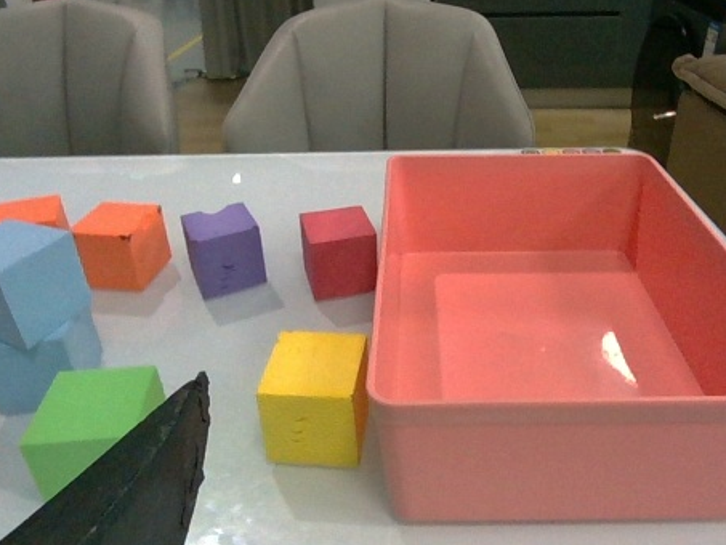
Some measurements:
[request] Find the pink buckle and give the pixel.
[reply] not in the image
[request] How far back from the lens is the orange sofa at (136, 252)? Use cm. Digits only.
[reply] can't see any orange sofa
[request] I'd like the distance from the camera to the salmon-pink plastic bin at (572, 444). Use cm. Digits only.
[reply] 33
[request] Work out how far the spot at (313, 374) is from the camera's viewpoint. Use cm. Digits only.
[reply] 40
